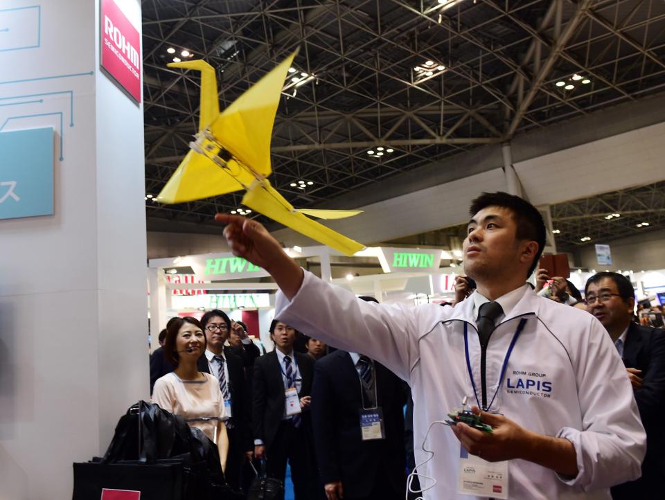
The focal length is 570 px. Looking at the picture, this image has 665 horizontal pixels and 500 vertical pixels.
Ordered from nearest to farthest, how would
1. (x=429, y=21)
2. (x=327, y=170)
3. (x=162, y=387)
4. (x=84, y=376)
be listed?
(x=84, y=376)
(x=162, y=387)
(x=429, y=21)
(x=327, y=170)

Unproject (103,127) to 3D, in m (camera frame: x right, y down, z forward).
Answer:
(-1.06, -0.57, 2.62)

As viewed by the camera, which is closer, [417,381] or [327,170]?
[417,381]

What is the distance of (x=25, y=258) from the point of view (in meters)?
2.51

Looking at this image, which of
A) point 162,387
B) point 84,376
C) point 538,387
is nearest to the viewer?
point 538,387

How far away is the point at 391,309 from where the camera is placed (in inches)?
58.1

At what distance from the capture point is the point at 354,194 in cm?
2180

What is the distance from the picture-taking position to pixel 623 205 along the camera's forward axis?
23.1 metres

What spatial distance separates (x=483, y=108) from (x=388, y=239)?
570 cm

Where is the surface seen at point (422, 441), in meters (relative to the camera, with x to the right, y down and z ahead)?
(0.23, 0.48, 1.42)

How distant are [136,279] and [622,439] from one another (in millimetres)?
2269

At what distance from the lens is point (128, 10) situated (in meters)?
3.07

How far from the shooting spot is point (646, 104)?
15125mm

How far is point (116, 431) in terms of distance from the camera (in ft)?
7.16

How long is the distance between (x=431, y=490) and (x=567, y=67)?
49.4 ft

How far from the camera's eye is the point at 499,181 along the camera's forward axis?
56.6 ft

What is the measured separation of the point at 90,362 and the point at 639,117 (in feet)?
53.6

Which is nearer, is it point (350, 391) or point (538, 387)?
point (538, 387)

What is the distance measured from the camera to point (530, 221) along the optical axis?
5.16 feet

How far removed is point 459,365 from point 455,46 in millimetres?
13001

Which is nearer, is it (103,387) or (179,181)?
(179,181)

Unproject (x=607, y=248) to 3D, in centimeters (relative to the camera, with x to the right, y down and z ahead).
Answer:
(1012, -6, 2091)

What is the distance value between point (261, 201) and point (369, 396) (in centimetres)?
221
